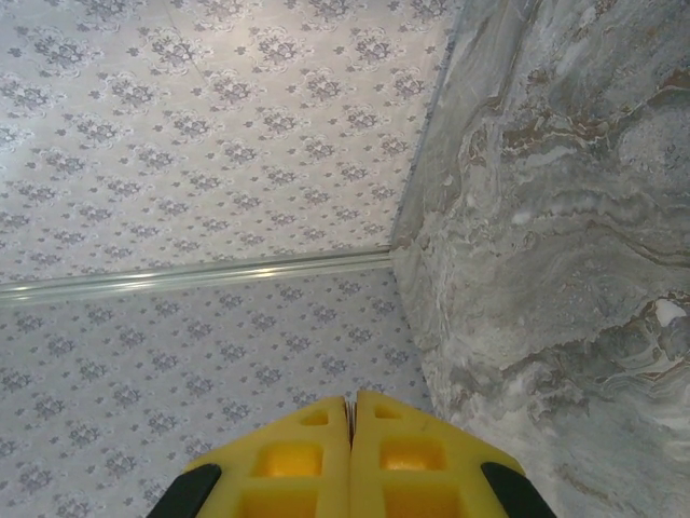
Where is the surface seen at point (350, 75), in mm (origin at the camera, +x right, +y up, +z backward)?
(6, 263, -598)

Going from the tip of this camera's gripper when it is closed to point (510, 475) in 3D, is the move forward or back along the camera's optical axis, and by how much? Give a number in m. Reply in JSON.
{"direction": "back", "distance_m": 0.033}

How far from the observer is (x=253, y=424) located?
0.766m

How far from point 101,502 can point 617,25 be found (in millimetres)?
903

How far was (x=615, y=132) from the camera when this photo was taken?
0.317 m

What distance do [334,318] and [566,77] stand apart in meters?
0.644

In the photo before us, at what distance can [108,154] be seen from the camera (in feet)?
2.078

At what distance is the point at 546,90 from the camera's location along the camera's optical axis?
0.386 meters

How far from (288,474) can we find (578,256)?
1.210 ft

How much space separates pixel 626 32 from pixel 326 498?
1.222 ft

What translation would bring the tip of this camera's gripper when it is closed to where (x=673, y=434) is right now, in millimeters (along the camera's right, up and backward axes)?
(231, -88, -202)

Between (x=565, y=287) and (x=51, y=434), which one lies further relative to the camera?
(x=51, y=434)

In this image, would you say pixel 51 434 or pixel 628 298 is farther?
pixel 51 434

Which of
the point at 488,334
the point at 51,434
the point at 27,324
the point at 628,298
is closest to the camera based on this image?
the point at 628,298

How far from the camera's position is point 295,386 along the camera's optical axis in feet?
2.657

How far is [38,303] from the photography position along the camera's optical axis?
2.803ft

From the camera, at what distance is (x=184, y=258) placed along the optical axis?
881 mm

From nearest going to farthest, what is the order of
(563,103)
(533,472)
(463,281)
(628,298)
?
(628,298)
(563,103)
(533,472)
(463,281)

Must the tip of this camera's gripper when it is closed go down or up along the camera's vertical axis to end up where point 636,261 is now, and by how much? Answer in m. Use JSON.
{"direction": "up", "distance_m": 0.034}

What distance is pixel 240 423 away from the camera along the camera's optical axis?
2.509 ft

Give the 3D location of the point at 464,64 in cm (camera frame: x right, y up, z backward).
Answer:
(14.9, 24.7, -52.9)

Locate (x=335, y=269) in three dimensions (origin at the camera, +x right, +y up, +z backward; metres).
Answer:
(-0.024, -0.022, -0.959)

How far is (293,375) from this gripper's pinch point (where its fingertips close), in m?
0.761

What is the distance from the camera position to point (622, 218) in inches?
12.55

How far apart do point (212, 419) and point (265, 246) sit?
1.160ft

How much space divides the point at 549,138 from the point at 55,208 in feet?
2.436

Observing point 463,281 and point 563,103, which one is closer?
point 563,103
